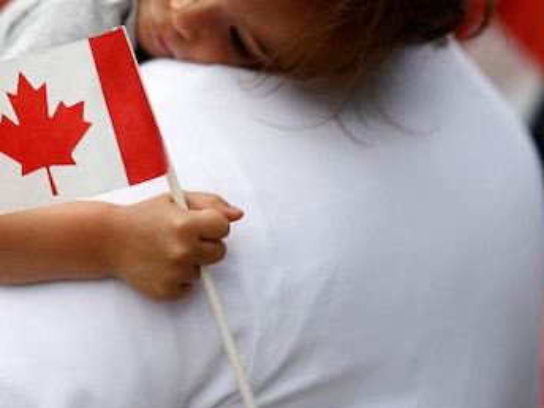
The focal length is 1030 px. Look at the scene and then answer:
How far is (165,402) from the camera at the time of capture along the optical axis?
89cm

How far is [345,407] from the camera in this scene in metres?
1.00

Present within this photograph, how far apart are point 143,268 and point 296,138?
8.9 inches

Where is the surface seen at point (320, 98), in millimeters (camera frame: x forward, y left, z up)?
(1051, -48, 106)

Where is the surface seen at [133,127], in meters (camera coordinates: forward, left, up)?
(0.92, 0.12, 0.07)

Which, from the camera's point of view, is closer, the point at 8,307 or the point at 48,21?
the point at 8,307

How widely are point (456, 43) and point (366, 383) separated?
0.53m

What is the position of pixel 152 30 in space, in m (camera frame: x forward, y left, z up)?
(1.11, 0.13, 0.19)

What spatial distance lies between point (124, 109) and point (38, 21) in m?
0.20

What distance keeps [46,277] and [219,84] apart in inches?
10.5

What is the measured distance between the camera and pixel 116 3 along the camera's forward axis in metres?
1.09

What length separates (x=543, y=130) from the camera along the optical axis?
2.60 m

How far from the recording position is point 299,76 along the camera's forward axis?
40.0 inches

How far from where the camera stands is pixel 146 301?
889 mm

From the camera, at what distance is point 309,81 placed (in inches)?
40.9

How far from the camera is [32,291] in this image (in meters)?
0.90

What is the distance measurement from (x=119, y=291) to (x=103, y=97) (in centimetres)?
18

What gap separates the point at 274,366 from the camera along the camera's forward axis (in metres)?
0.94

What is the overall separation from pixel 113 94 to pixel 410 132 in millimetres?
348
